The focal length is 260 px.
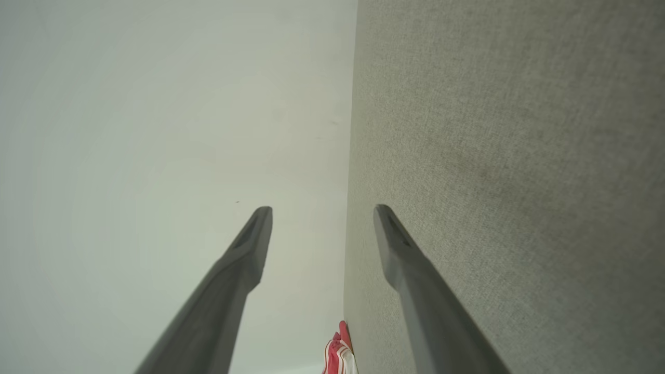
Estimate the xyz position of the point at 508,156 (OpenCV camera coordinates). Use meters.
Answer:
(0.084, -0.024, 0.119)

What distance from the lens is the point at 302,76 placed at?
515 mm

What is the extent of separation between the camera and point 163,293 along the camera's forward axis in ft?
2.56

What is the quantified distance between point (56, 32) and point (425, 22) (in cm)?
60.5

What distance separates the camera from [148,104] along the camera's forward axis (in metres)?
0.50

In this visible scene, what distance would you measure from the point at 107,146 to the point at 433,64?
0.65m

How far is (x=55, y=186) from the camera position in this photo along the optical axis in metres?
0.54

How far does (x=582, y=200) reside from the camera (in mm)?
92

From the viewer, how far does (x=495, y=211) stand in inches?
5.15

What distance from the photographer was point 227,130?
1.811ft

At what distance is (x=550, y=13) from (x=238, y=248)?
0.479 feet

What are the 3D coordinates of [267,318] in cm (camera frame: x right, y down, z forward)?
(-21.1, 36.0, 81.6)

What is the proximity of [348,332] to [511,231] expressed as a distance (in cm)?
52.6

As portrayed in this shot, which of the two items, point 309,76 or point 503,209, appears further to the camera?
point 309,76

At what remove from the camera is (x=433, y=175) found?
176 mm

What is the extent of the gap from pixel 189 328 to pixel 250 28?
545 millimetres

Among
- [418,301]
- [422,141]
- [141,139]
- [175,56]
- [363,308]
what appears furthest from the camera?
[141,139]

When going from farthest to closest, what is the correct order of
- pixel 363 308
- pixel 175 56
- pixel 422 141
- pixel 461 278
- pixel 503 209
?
1. pixel 175 56
2. pixel 363 308
3. pixel 422 141
4. pixel 461 278
5. pixel 503 209

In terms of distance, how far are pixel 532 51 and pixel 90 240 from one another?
0.91 metres

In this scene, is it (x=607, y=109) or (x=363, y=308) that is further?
(x=363, y=308)

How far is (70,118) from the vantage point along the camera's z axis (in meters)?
0.47

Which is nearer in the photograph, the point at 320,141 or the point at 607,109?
the point at 607,109

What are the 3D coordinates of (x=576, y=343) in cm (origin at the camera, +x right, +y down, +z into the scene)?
(10.2, 5.8, 10.1)
